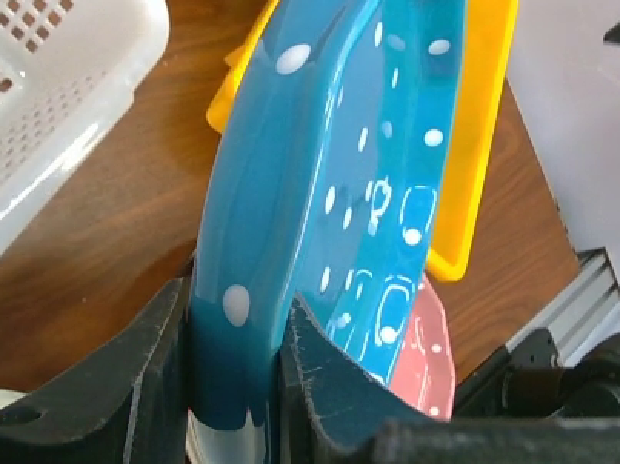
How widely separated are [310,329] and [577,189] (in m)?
0.767

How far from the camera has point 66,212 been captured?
35.0cm

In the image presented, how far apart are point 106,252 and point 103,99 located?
0.407 feet

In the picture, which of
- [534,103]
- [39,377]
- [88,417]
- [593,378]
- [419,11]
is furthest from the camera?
[534,103]

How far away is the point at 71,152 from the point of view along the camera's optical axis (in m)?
0.254

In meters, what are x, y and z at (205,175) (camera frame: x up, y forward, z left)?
(0.040, 0.420, 0.074)

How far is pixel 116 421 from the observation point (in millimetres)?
69

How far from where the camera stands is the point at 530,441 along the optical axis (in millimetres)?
35

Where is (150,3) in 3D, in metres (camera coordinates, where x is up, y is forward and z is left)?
(0.115, 0.291, 0.081)

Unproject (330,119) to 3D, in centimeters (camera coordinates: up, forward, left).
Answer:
(2.0, 10.5, -0.3)

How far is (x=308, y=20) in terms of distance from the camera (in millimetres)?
113

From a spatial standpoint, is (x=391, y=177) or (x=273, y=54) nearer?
(x=273, y=54)

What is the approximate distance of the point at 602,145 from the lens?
2.471ft

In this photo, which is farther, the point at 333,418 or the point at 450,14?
the point at 450,14

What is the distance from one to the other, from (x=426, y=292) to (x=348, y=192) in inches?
8.93

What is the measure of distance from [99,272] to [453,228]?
29.3 cm

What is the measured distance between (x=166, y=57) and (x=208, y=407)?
0.350 meters

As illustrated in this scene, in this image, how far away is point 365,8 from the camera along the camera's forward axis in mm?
111

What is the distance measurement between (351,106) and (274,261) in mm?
99

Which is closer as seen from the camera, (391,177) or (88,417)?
(88,417)

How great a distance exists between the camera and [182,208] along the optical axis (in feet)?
1.321

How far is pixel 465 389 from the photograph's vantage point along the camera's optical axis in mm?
556

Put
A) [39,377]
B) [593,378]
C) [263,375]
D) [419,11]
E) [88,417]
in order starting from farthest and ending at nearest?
[593,378] → [39,377] → [419,11] → [263,375] → [88,417]
